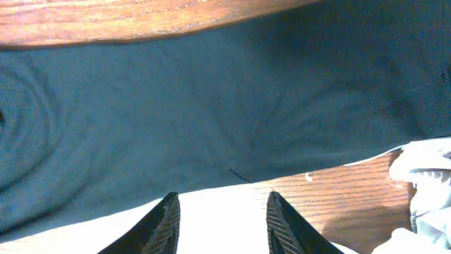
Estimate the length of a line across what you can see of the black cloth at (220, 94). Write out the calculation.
Actual size ≈ 14.3 cm
Edge pixels: (210, 30), (234, 183)
Apparent size = sqrt((234 - 210)^2 + (183 - 30)^2) = 155 px
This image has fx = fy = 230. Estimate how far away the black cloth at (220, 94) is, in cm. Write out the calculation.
Distance = focal length * actual size / apparent size = 230 * 14.3 / 155 = 21.2 cm
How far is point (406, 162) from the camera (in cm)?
19.8
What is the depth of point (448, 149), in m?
0.19
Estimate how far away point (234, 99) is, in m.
0.21
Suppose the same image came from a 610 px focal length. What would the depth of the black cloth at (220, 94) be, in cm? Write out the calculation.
Distance = focal length * actual size / apparent size = 610 * 14.3 / 155 = 56.3 cm
